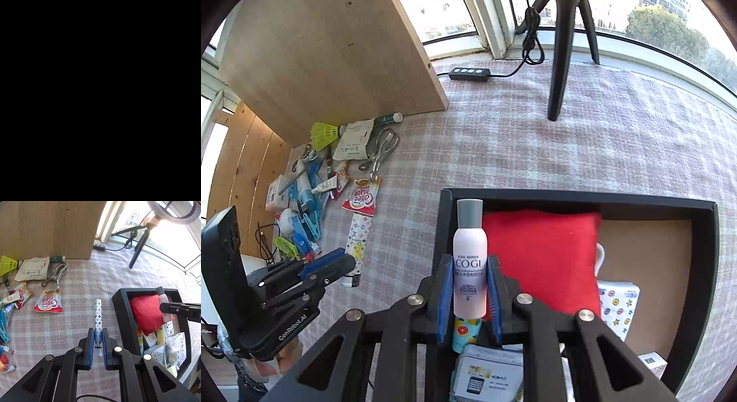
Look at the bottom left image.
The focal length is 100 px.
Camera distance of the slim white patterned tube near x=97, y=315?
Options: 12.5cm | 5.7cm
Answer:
12.5cm
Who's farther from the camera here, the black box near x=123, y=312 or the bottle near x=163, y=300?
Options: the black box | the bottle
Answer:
the black box
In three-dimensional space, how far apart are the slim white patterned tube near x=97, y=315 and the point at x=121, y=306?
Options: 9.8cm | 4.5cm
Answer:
9.8cm
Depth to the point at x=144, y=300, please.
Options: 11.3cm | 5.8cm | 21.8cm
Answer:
21.8cm
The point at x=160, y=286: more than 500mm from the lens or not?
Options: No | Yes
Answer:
No
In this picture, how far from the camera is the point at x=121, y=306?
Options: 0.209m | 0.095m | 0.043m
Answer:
0.209m
